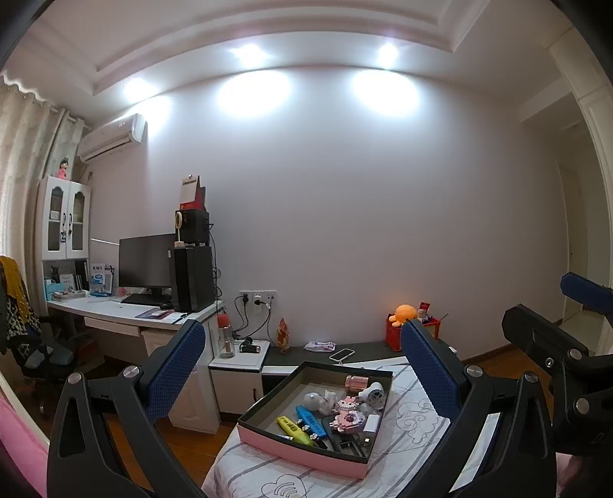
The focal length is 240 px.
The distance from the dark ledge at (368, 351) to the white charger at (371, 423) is 1.13 m.
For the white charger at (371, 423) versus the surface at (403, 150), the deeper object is the surface at (403, 150).
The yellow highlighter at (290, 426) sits 0.36 m from the camera.
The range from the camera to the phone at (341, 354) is 1.34 m.
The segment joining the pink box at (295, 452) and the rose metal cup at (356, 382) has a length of 0.24 m.
